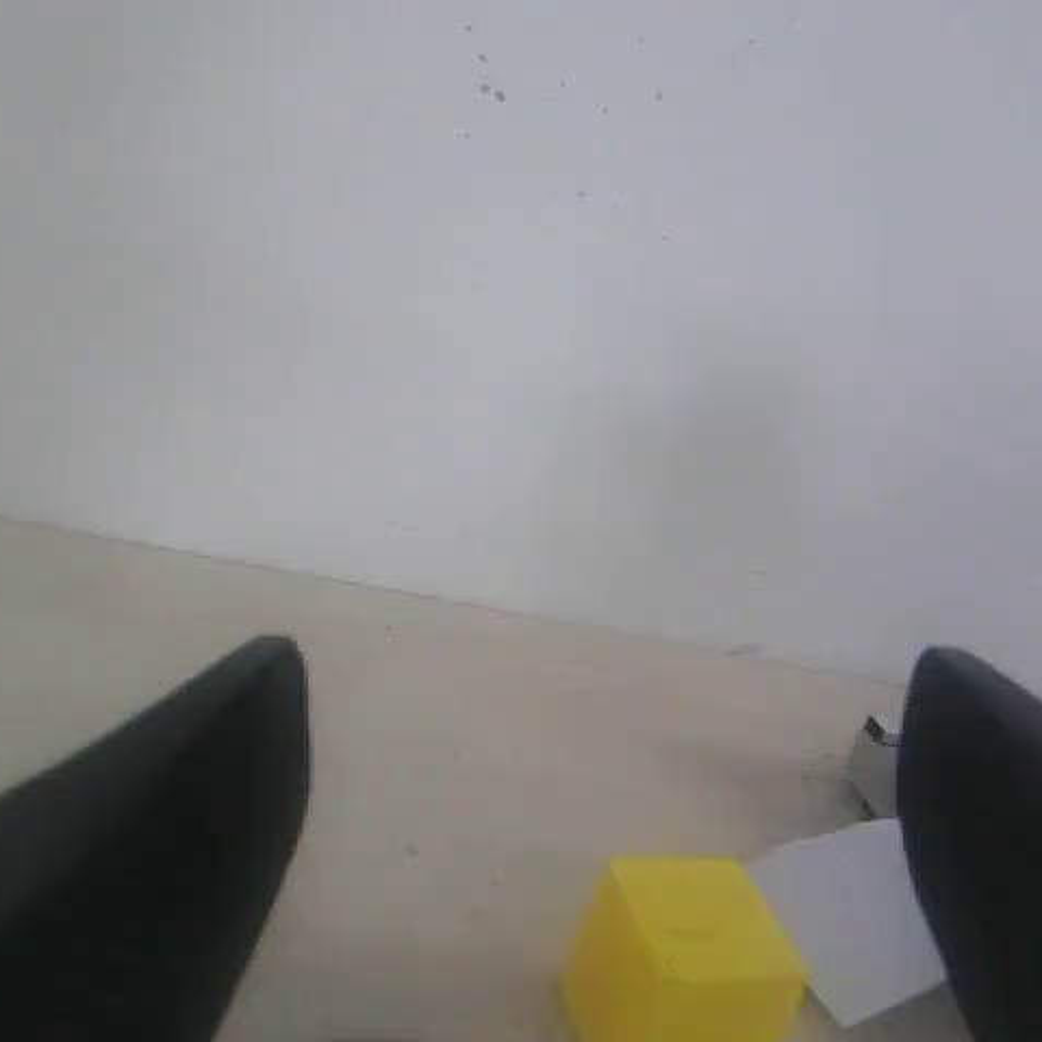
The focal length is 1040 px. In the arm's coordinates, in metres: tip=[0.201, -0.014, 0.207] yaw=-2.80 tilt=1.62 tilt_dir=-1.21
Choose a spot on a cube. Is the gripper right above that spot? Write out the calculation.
Cube: at (682, 956)
Spot straight below the gripper: below the image
Gap right in the image ≈ 0.091 m
Gap up in the image ≈ 0.191 m
Image right, in the arm's axes = (cos(yaw), sin(yaw)) = (cos(-2.80), sin(-2.80)) = (-0.942, -0.335)
Image up, in the arm's axes = (-sin(yaw), cos(yaw)) = (0.335, -0.942)
Move = gap right × image right + gap up × image up = 0.091 × (-0.942, -0.335) + 0.191 × (0.335, -0.942) = (-0.022, -0.210) m
New position = tip + move = (0.201, -0.014) + (-0.022, -0.210) = (0.179, -0.224) m
Distance to move = √((-0.022)² + (-0.210)²) = 0.211 m
Lined up (within 0.02 m)? 0.211 ≥ 0.02, so no
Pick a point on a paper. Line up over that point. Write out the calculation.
Paper: at (836, 888)
Spot straight below the gripper: below the image
Gap right in the image ≈ 0.197 m
Gap up in the image ≈ 0.317 m
Image right, in the arm's axes = (cos(yaw), sin(yaw)) = (cos(-2.80), sin(-2.80)) = (-0.942, -0.335)
Image up, in the arm's axes = (-sin(yaw), cos(yaw)) = (0.335, -0.942)
Move = gap right × image right + gap up × image up = 0.197 × (-0.942, -0.335) + 0.317 × (0.335, -0.942) = (-0.079, -0.365) m
New position = tip + move = (0.201, -0.014) + (-0.079, -0.365) = (0.122, -0.379) m
Distance to move = √((-0.079)² + (-0.365)²) = 0.373 m
Lined up already (within 0.02 m)? 0.373 ≥ 0.02, so no
